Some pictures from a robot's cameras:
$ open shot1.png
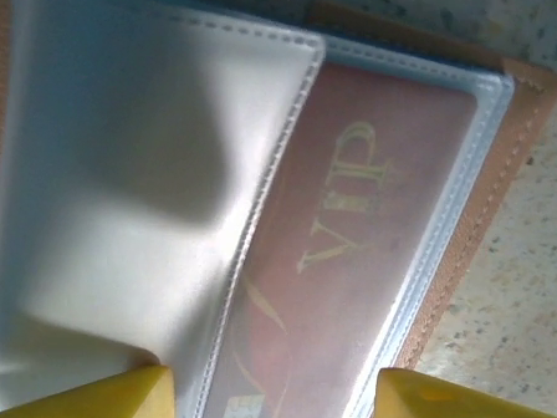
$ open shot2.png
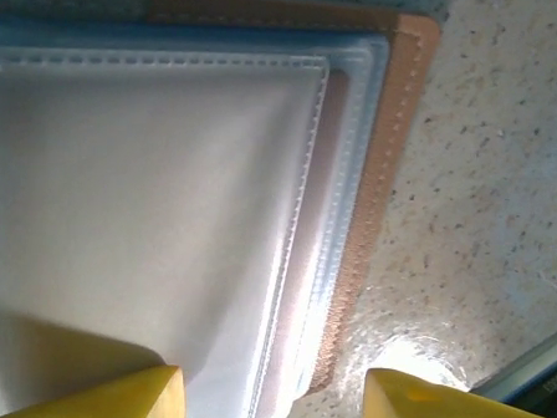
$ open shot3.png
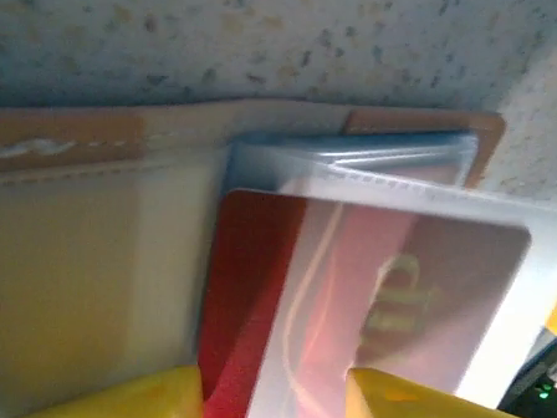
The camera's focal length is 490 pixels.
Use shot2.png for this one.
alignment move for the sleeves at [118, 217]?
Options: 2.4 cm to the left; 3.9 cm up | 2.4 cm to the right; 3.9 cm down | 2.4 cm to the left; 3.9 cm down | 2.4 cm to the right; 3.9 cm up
2.4 cm to the left; 3.9 cm up
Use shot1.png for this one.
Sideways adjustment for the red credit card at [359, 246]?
1.7 cm to the right
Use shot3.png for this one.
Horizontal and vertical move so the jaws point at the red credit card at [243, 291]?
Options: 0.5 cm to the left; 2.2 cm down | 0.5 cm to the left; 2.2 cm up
0.5 cm to the left; 2.2 cm up
